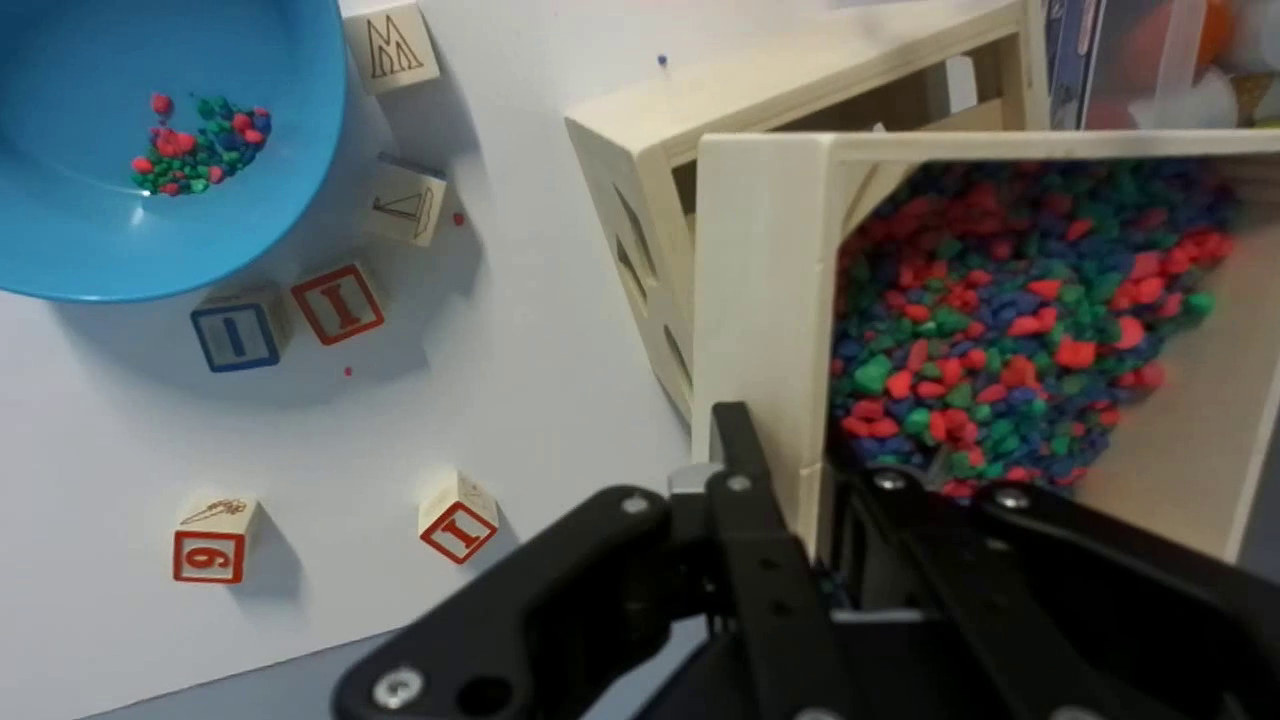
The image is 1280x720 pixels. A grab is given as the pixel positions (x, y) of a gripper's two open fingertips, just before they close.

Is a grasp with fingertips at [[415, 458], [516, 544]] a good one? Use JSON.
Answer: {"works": true}

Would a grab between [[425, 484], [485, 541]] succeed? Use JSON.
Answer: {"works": true}

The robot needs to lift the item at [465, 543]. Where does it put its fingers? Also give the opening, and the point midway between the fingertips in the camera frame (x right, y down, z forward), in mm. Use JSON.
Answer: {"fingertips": [[414, 546], [502, 475]], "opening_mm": 64, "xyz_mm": [-102, 80, 400]}

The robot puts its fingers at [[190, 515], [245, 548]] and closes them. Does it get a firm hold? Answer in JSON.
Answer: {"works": false, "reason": "too_narrow"}

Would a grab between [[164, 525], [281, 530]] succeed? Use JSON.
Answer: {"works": true}

